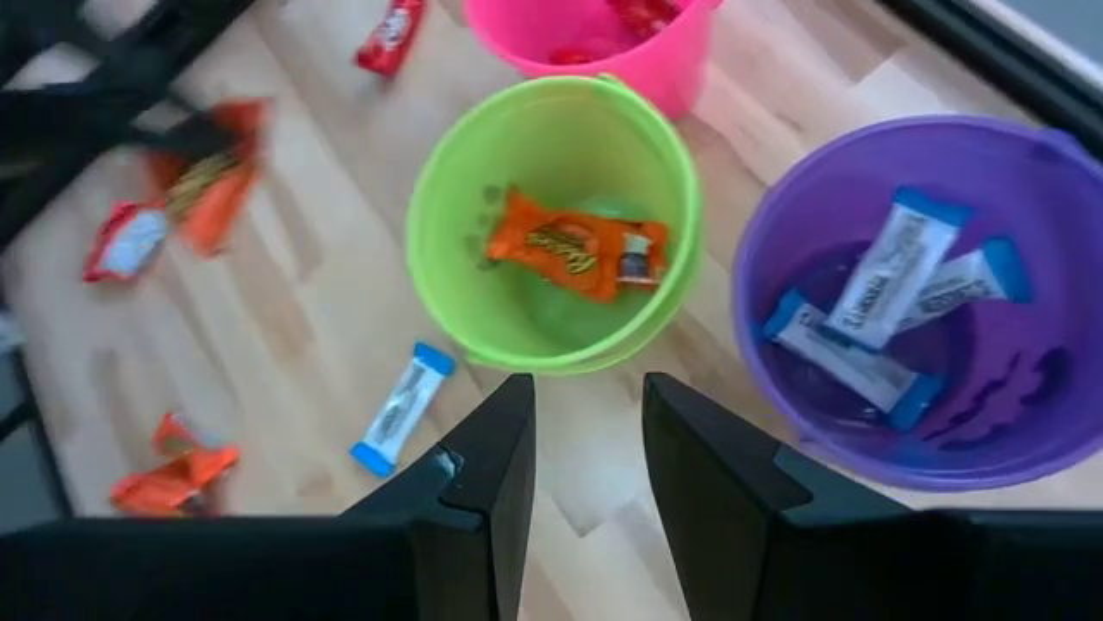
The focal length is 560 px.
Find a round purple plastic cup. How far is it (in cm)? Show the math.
Pixel: (1009, 428)
Endpoints: (917, 118), (917, 487)
Apparent span = 487 - 118 = 369 px
Real span ≈ 14.6 cm
Distance from the camera = focal length × real span / apparent span = 560 × 14.6 / 369 = 22.2 cm
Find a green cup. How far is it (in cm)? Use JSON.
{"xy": [564, 137], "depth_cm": 32.4}
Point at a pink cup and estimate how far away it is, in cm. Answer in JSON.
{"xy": [523, 26], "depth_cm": 36.8}
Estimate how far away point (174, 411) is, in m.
0.467
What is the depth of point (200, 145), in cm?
20.2
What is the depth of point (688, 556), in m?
0.084
